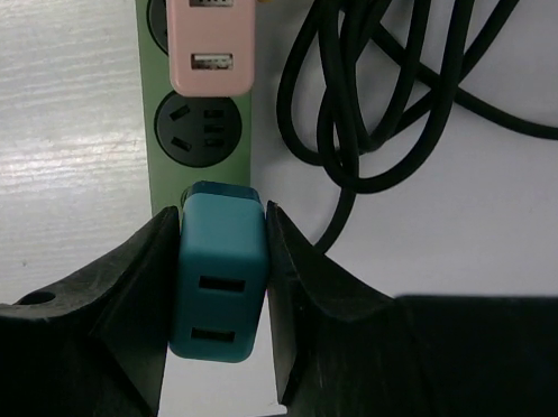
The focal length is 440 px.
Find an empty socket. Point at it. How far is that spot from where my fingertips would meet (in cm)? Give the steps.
Where the fingertips would meet: pixel (221, 216), depth ≈ 14.9 cm
Empty socket: pixel (198, 131), depth ≈ 18.2 cm
Ahead = object depth - fingertip depth = 18.2 - 14.9 = 3.3 cm
Right of the fingertips ≈ -1.1 cm
Down from the fingertips ≈ -3.1 cm
Distance = √(ahead² + right² + down²) = √(3.3² + (-1.1)² + (-3.1)²) = 4.7 cm
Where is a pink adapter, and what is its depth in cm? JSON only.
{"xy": [211, 27], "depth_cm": 12.3}
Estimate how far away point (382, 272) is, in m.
0.247
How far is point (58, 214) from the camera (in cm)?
23.0
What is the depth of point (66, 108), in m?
0.210
